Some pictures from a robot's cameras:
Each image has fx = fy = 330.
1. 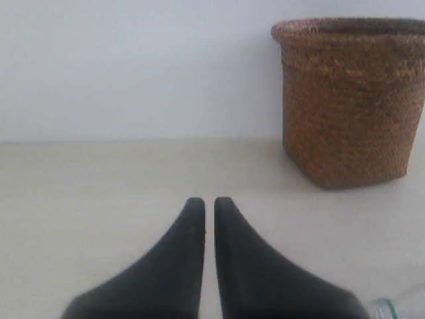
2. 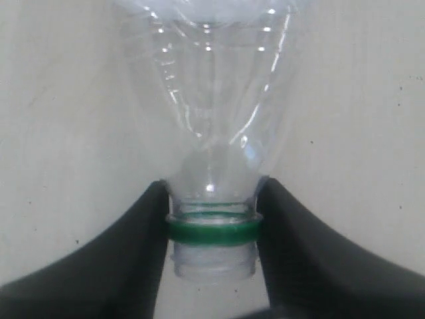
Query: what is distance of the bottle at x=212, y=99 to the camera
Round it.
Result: 14 cm.
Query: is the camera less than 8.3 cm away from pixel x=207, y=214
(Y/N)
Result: N.
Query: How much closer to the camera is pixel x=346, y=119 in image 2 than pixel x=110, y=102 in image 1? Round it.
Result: 49 cm.
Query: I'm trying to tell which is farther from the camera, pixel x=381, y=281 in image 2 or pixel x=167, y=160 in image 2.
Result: Pixel x=167, y=160 in image 2.
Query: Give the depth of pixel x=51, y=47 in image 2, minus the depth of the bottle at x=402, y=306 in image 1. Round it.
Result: -18 cm.
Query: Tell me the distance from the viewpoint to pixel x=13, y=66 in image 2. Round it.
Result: 15 cm.
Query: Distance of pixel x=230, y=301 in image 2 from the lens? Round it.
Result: 14 cm.
